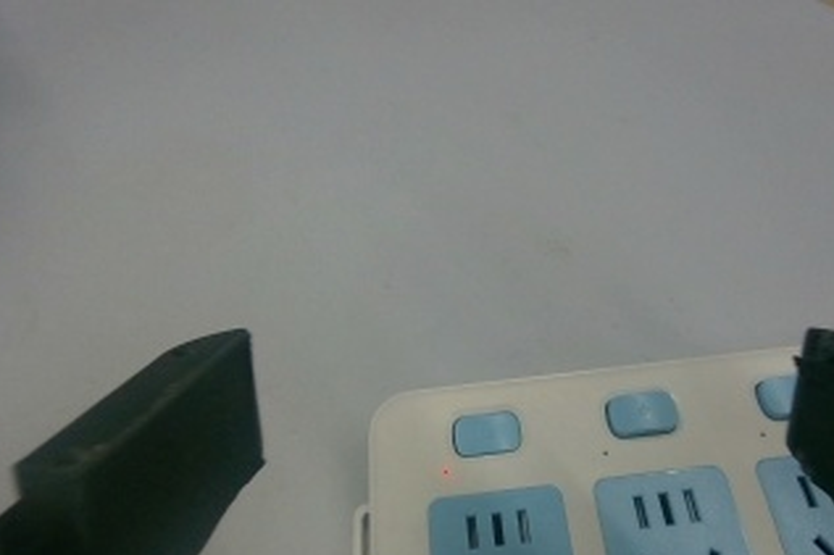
The length of the blue button @ (643, 414) is about 18mm.
In reality, the blue button @ (643, 414) is 11mm wide.
